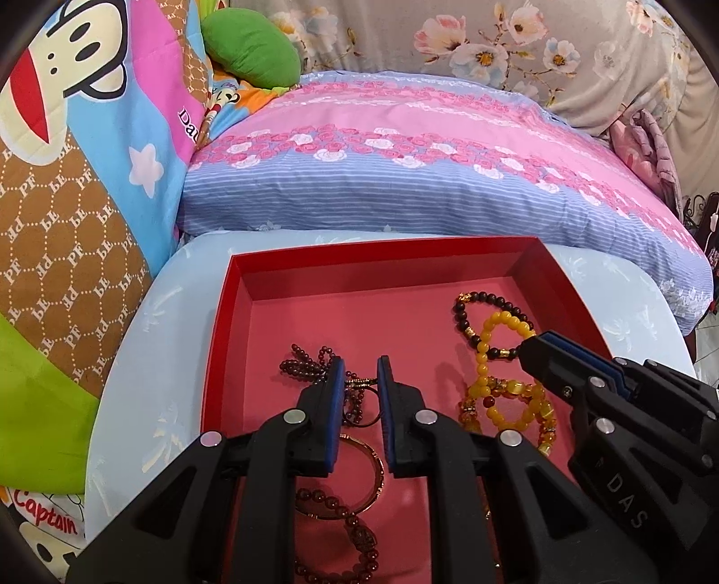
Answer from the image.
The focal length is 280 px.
Tell me which of the spot at pixel (364, 227) and the spot at pixel (144, 351) sits nearer to the lens.

the spot at pixel (144, 351)

Tell me which of the spot at pixel (225, 468) and the spot at pixel (552, 319) sits nearer to the lens.

the spot at pixel (225, 468)

Tell me which of the spot at pixel (281, 303) and the spot at pixel (207, 111) sits nearer to the lens.

the spot at pixel (281, 303)

Depth estimate for the spot at pixel (520, 205), please. [mm] A rough figure will do. Say it as you would aloud.

two hundred seventy-three millimetres

In the actual world, the spot at pixel (281, 303) is how far from the spot at pixel (520, 205)? [mm] A rough figure will do. Say it as you would aloud.

two hundred eighty millimetres

